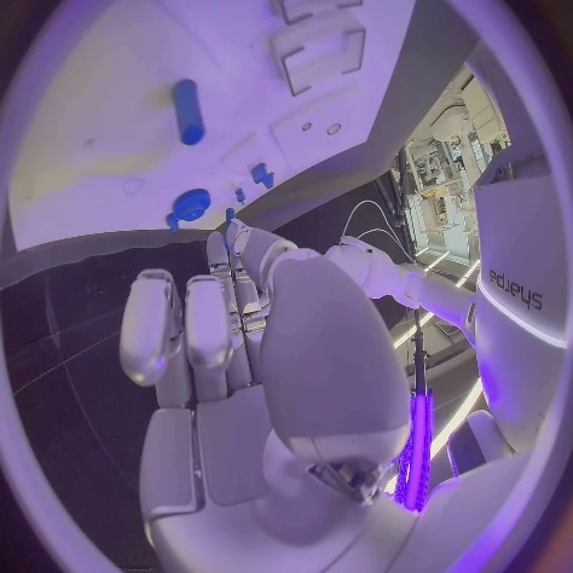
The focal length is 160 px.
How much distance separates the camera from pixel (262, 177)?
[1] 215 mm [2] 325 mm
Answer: [1] 215 mm
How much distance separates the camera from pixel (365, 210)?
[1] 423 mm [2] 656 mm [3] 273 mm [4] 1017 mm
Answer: [2] 656 mm
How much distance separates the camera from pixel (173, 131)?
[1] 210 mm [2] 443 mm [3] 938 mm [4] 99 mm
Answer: [4] 99 mm
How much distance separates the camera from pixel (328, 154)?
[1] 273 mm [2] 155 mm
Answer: [1] 273 mm
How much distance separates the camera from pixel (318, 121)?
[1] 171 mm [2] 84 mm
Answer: [1] 171 mm
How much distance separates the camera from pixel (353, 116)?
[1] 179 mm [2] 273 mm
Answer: [1] 179 mm
